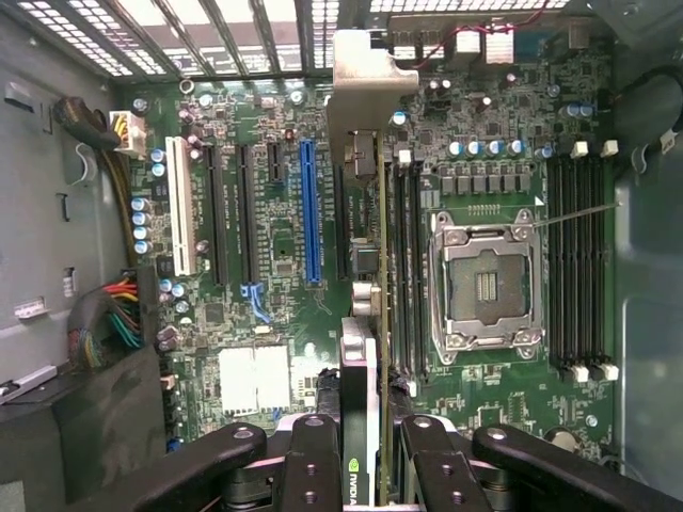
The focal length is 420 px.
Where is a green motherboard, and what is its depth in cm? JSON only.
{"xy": [245, 360], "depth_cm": 27.7}
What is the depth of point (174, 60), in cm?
23.9
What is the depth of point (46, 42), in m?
0.204
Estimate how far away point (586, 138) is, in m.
0.276
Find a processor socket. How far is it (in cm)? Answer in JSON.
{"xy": [485, 267], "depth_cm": 28.1}
